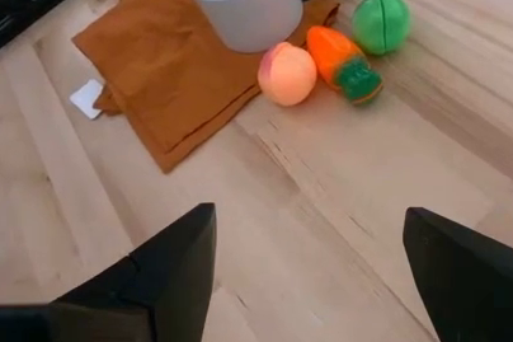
Does the straight-line distance between the gripper's fingertips and the white plant pot at <254, 14> exceed 60 cm? Answer yes or no.
Answer:
No.
right or left: where does the peach-coloured ball at <288, 74> have to go to get to the green ball at <381, 17>?
Answer:
Right.
Need to move the gripper toward the brown cloth at <182, 82> — which way sideways should it go?
Answer:
Left.
